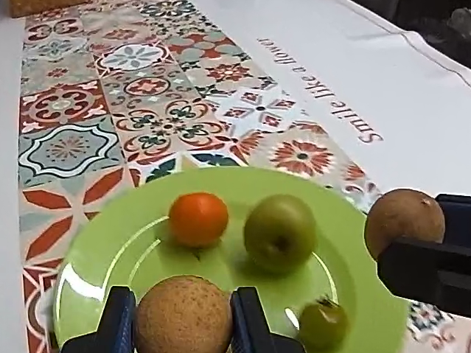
Viewed from the camera, which direction does the light brown pear seen at [183, 326] move if it trades places with the green apple: left or right? Answer in JSON.
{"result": "right"}
Turn the photo upside down with a half-turn. Is the light brown pear seen at [183, 326] then to the right or left of the green apple? Answer in JSON.
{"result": "right"}
Hooking the darker brown pear seen at [403, 222] and towing it rightward across the picture would take it which way, toward the centre or away from the centre? Answer in JSON.
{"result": "away from the centre"}
If the small green fruit seen at [323, 323] were dragged vertically to the bottom of the photo, would the bottom-right quarter contain it? Answer in JSON.
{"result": "yes"}
If you pan a magnifier upward starting at the photo's bottom edge, which of the small green fruit seen at [323, 323] or the darker brown pear seen at [403, 222] does it pass over first? Answer in JSON.
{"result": "the small green fruit"}
